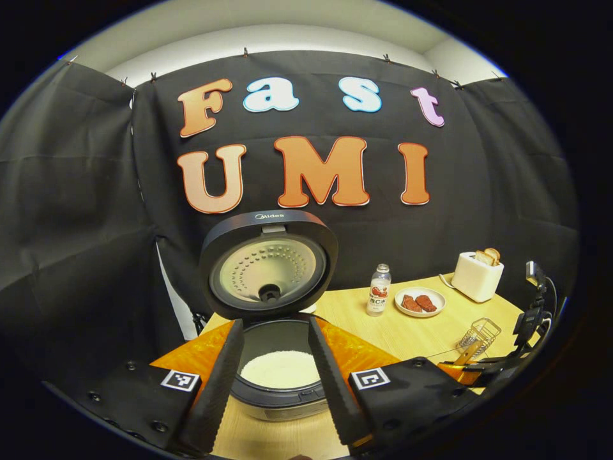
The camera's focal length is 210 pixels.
depth from camera for pixel (222,337) Looks like 11 centimetres.
How much farther than the pot located at (280,369) is pixel (294,127) from the camera? Close to 35 centimetres.
what is distance of pixel (319,210) to the camera It's roughly 79 centimetres from the lens.
Estimate the distance between the camera and pixel (203,207). The camera is 82 centimetres from pixel (203,207).
How far would I have to move to get from pixel (222,337) to the pot located at (280,369) in a straight line? Around 38 centimetres.
Judging from the image, how far is pixel (319,210) from pixel (326,366)? It's about 72 centimetres.
Calculate the distance from pixel (368,321) to pixel (301,321). ~28 centimetres
